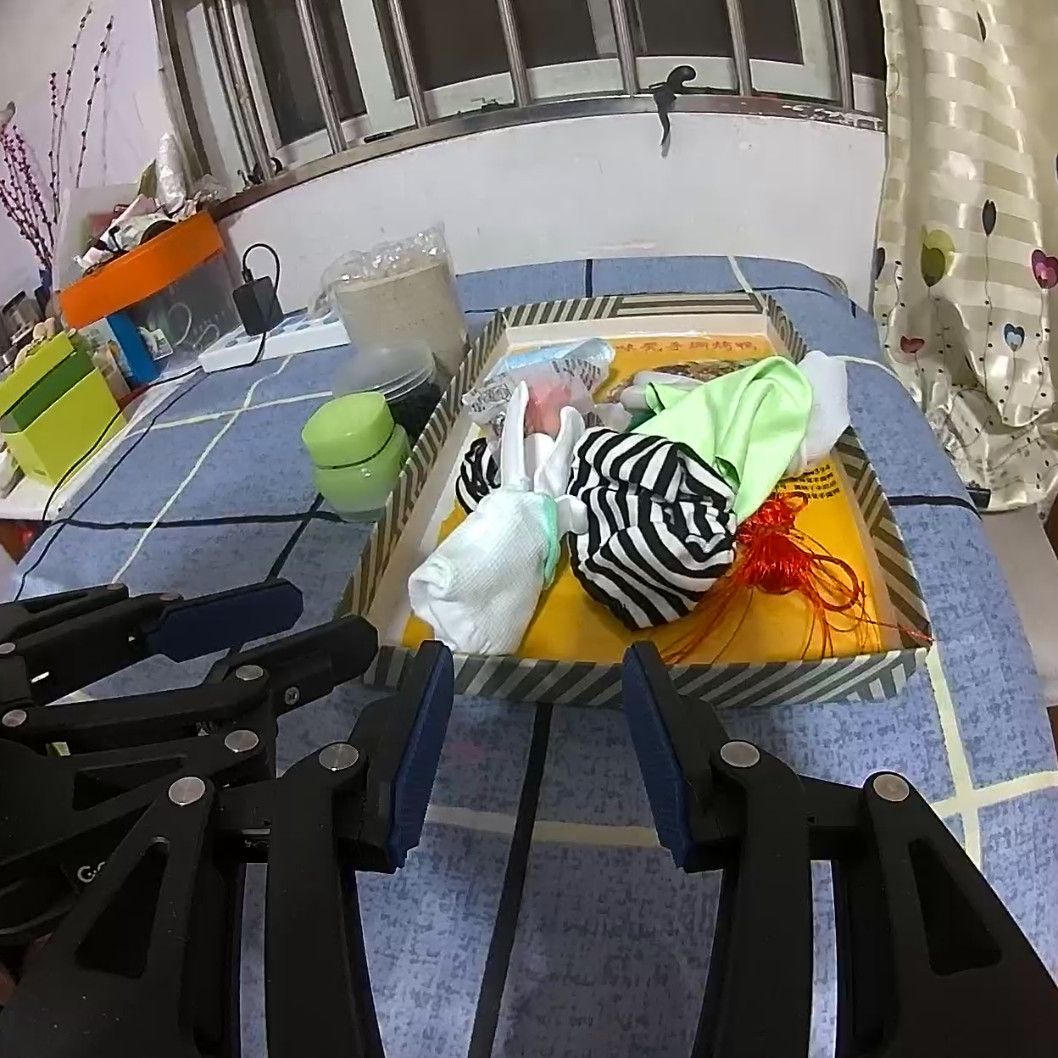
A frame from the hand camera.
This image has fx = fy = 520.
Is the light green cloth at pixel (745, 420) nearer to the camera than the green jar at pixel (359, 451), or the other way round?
the light green cloth
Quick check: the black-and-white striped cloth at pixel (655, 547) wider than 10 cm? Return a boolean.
false
